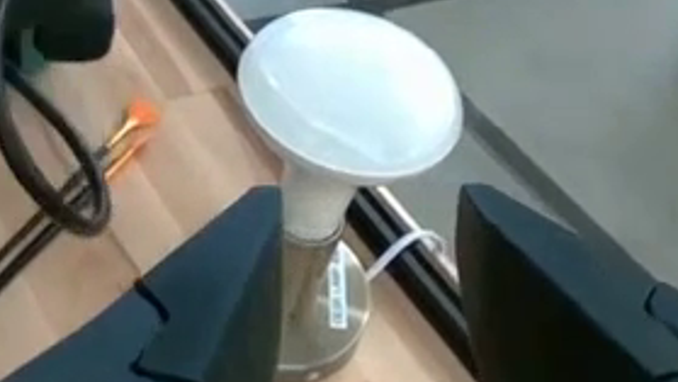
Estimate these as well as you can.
3D distance between point <57, 283> and point <222, 310> (millimetres): 372
which nearer point <132, 62> or point <472, 249>: point <472, 249>
point <414, 268> depth estimate (millimetres): 465
point <528, 47> vs point <57, 283> closest: point <57, 283>
